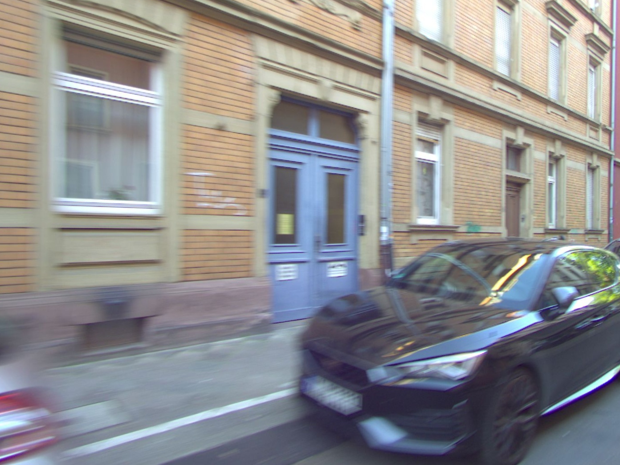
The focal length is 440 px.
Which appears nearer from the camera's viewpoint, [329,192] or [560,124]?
[329,192]

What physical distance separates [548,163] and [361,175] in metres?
7.17

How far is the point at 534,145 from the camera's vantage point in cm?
1145

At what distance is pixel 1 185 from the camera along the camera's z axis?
4.39 metres

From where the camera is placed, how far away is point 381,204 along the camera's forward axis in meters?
7.75

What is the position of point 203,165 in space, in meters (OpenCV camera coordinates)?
(-1.35, -0.81, 5.67)

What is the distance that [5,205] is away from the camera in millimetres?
4405

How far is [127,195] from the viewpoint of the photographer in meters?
5.42

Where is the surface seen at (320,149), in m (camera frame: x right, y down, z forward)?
(0.18, -1.29, 7.17)

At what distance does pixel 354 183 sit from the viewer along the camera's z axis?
7.68 metres

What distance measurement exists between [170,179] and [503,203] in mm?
8097

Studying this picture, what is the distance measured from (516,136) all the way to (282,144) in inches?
279

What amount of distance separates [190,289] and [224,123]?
211 cm

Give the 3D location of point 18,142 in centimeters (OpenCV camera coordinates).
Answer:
(-289, -86, 447)

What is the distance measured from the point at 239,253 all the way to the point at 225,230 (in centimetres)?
39

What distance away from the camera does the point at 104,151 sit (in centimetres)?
551

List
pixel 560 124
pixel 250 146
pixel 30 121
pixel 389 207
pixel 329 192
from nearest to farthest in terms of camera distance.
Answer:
1. pixel 30 121
2. pixel 250 146
3. pixel 389 207
4. pixel 329 192
5. pixel 560 124

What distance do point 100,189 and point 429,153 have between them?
623 centimetres

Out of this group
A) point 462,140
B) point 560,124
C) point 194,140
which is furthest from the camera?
point 560,124

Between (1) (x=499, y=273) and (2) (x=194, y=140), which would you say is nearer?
(1) (x=499, y=273)

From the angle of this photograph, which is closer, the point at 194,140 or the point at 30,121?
the point at 30,121

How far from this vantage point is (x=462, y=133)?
9.34 meters

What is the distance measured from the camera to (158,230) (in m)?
5.36
